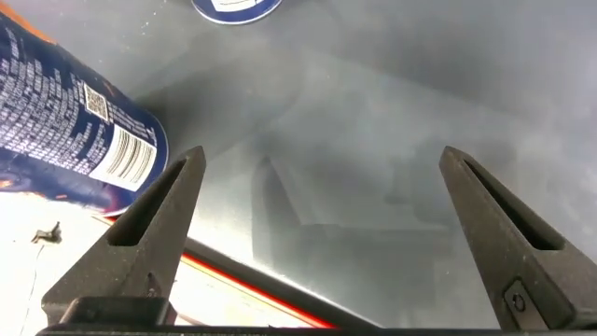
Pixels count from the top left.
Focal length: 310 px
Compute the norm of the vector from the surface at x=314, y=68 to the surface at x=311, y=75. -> 5 millimetres
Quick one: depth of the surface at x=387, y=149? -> 176 millimetres
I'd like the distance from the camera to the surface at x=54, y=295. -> 63 millimetres
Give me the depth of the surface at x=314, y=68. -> 194 millimetres
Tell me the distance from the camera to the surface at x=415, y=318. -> 149 millimetres
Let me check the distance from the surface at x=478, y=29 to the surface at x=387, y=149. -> 106 millimetres
